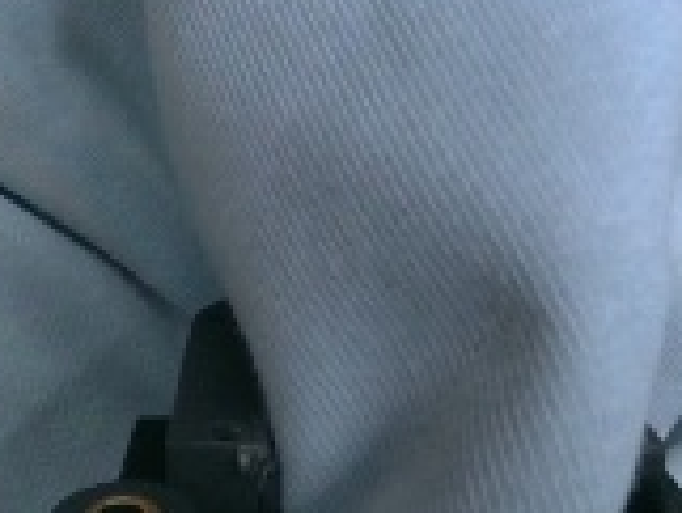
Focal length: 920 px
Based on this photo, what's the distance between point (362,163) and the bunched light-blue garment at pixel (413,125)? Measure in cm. My estimate is 0.5 centimeters.
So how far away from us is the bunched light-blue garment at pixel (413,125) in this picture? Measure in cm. Approximately 7.4 centimeters.
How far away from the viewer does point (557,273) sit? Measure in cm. About 7.2 centimeters from the camera.
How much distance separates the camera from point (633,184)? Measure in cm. Around 7.5 centimeters.
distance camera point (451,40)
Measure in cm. Point (451,40) sits about 7.5 centimeters away.
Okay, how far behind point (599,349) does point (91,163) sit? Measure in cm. Just about 3.4 centimeters.
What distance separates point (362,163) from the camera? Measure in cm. I'd say 7.6 centimeters.
